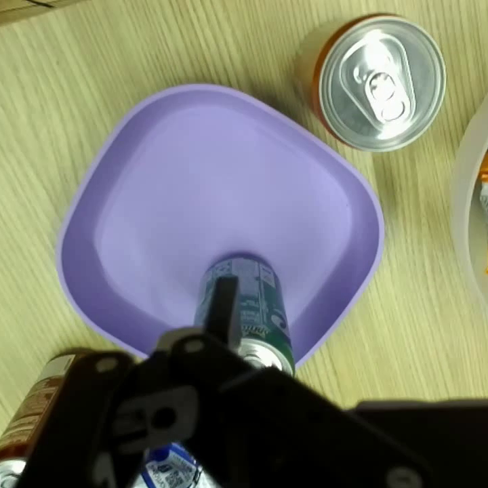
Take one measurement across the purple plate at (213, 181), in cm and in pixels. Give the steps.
True size ~ 18.5 cm
Opposite edges: (94, 161), (340, 319)
Size in pixels = sqrt((340 - 94)**2 + (319 - 161)**2) = 292 px
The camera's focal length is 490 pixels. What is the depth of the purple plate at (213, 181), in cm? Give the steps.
Depth = focal length * true size / size in pixels = 490 * 18.5 / 292 = 31.0 cm
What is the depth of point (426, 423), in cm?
8.9
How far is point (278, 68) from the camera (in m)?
0.301
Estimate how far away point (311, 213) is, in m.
0.335
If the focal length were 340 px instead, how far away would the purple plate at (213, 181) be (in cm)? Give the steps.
Depth = focal length * true size / size in pixels = 340 * 18.5 / 292 = 21.5 cm
